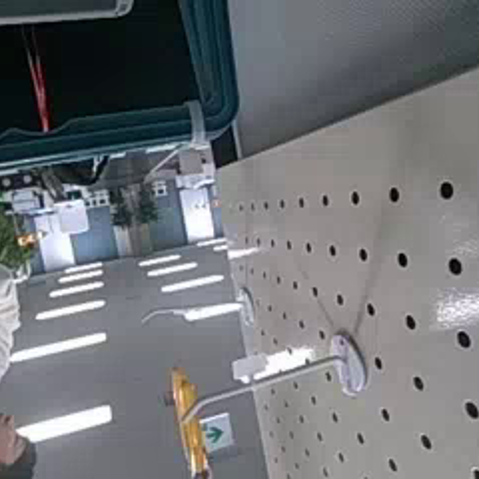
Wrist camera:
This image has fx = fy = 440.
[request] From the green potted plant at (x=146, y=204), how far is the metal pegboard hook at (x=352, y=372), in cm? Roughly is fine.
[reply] 633 centimetres
